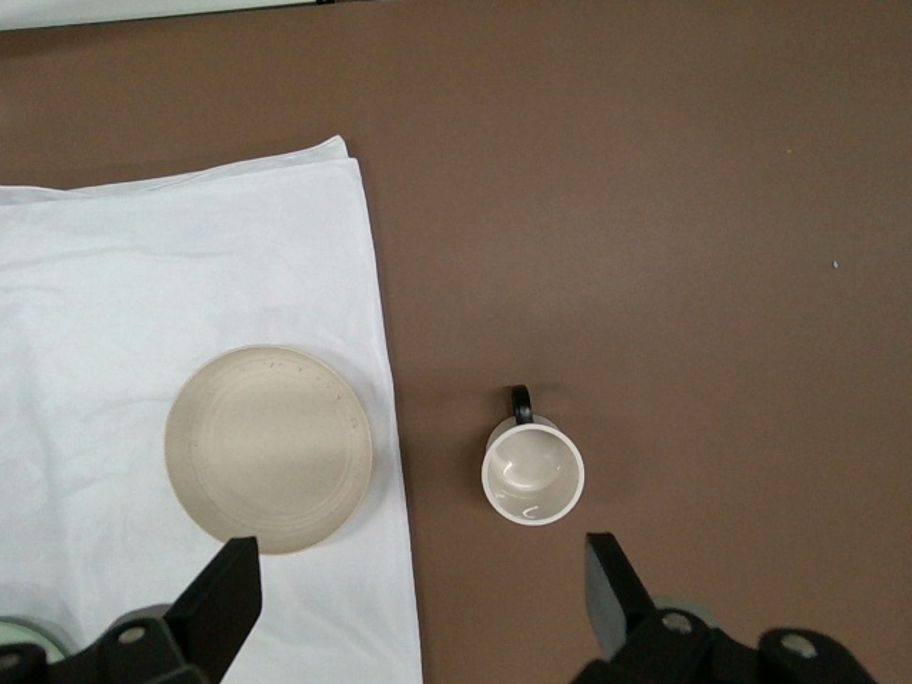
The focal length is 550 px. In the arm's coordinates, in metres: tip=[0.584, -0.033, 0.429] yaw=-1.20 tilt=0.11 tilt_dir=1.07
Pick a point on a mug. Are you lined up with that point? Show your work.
Mug: pixel (532, 475)
Spot straight below the gripper: (474, 385)
Gap right in the image ~ 0.060 m
Gap up in the image ~ -0.096 m
Image right, in the arm's axes = (cos(yaw), sin(yaw)) = (cos(-1.20), sin(-1.20)) = (0.362, -0.932)
Image up, in the arm's axes = (-sin(yaw), cos(yaw)) = (0.932, 0.362)
Move = gap right * image right + gap up * image up = 0.060 * (0.362, -0.932) + (-0.096) * (0.932, 0.362) = (-0.068, -0.091) m
New position = tip + move = (0.584, -0.033) + (-0.068, -0.091) = (0.516, -0.124) m
Distance to move = sqrt((-0.068)**2 + (-0.091)**2) = 0.114 m
Lined up (within 0.02 m)? 0.114 >= 0.02, so no
